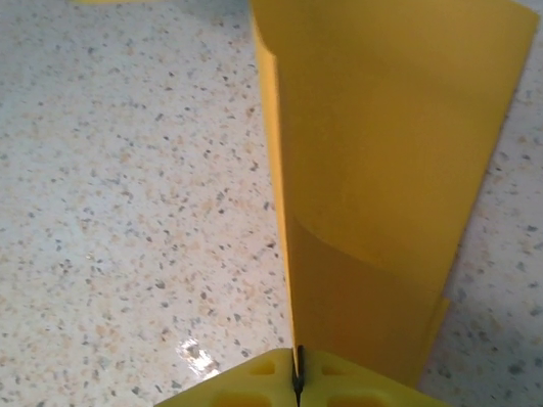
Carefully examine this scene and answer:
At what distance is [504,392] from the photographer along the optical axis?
10.2 cm

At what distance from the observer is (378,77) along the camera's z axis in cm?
14.4

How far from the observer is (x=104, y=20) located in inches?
8.97

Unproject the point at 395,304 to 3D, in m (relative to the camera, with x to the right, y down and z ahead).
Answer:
(0.038, 0.031, 0.119)

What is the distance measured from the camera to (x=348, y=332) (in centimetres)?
12.2

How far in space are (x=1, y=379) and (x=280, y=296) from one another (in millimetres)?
137

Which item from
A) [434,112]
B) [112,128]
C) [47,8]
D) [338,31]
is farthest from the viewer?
[47,8]

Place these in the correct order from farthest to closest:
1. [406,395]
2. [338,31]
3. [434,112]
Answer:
[338,31]
[434,112]
[406,395]

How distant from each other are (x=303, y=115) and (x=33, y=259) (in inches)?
5.68

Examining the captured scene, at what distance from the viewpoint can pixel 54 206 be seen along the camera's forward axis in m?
0.198

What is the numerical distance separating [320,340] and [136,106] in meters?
0.139

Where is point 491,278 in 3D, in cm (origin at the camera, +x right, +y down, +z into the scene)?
(6.4, 2.2, 11.2)

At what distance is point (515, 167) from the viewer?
118 millimetres

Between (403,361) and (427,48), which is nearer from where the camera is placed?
(403,361)

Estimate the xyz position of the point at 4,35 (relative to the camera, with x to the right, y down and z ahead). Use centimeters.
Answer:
(-16.9, -10.6, 26.7)

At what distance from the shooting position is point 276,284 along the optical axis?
0.139 metres

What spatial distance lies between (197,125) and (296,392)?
13.2cm

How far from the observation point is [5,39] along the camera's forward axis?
0.867 feet

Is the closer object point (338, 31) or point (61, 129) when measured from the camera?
point (338, 31)

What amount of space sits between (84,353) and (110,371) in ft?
0.054

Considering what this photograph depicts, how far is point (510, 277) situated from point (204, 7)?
0.580 ft

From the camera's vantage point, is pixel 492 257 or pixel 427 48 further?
pixel 427 48

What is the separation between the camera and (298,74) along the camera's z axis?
6.24 inches
